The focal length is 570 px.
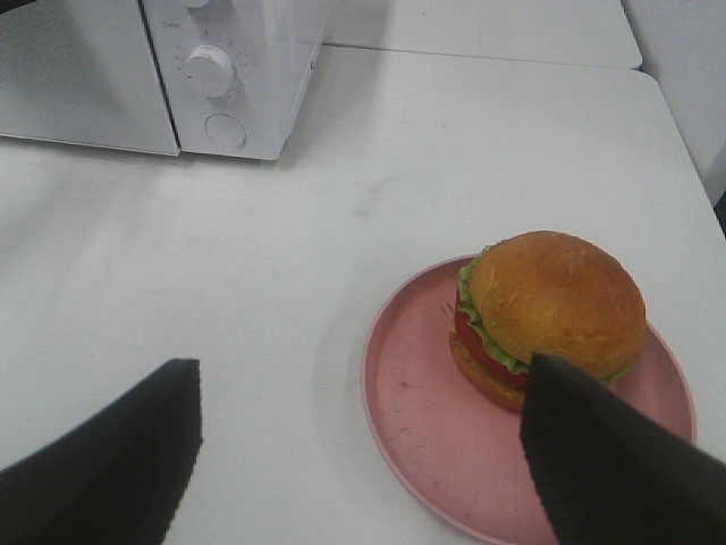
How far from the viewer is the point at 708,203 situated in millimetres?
529

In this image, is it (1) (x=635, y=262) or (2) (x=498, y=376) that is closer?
(2) (x=498, y=376)

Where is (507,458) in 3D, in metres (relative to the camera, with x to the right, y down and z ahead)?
(0.092, 0.131, 0.362)

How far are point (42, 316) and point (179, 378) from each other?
0.384 metres

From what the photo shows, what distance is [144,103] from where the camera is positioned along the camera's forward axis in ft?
1.630

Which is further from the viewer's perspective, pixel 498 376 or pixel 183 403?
pixel 498 376

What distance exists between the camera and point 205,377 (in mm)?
398

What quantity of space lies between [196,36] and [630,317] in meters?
0.366

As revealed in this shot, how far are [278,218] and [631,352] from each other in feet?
0.982

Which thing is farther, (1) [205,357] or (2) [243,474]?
(1) [205,357]

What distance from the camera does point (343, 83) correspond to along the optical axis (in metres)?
0.642

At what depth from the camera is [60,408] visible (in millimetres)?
381

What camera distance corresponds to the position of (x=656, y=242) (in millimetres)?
494

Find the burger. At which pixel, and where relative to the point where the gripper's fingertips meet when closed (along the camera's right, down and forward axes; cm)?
(553, 307), offset (10.8, 0.1, 20.3)

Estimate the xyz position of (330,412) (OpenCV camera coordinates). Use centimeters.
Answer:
(-2.2, 10.9, 38.3)

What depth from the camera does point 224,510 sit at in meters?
0.341

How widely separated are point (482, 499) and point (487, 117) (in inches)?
15.67

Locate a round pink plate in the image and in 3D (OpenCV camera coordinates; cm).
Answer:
[431, 443], at (4.4, 12.4, 36.7)

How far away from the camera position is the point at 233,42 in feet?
1.451
